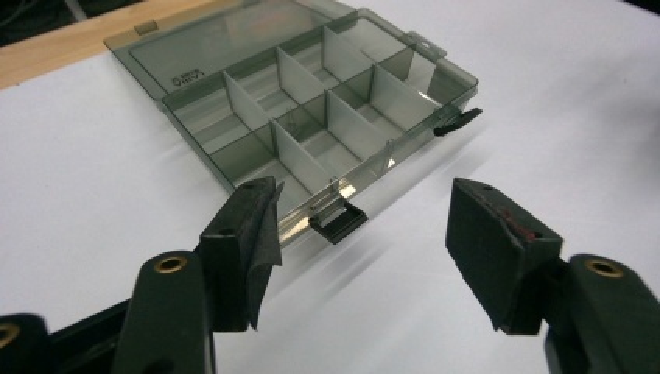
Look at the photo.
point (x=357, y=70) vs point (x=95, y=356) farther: point (x=357, y=70)
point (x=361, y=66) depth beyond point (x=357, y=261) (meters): 0.056
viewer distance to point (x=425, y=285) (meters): 0.212
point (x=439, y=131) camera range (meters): 0.242
